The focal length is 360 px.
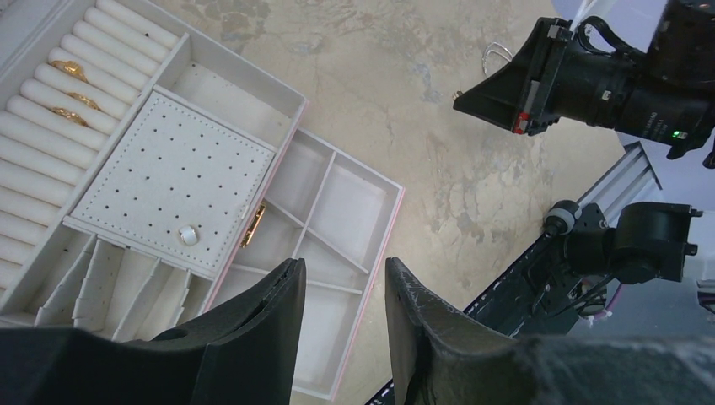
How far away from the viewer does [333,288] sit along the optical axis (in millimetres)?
360

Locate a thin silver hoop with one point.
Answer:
(497, 55)

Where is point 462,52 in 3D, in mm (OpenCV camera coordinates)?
(140, -215, 506)

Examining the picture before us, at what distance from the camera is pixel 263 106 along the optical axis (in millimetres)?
322

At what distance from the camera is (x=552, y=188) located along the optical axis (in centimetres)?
54.2

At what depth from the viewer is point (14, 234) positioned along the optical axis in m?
0.216

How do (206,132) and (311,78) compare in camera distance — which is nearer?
(206,132)

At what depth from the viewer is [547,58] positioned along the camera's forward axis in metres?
0.307

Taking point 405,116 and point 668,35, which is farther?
point 405,116

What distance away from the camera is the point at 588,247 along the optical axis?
1.557 feet

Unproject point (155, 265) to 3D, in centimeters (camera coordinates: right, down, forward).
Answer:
(-13.6, 3.9, 23.7)

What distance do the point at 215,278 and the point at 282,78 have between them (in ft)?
0.748

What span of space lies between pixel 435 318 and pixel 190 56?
0.301 metres

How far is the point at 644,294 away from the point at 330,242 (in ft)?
1.814

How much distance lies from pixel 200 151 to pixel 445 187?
0.292 metres

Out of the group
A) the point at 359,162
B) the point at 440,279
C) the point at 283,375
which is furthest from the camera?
the point at 440,279

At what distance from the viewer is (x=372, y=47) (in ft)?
1.442

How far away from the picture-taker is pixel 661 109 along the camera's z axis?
0.892 ft
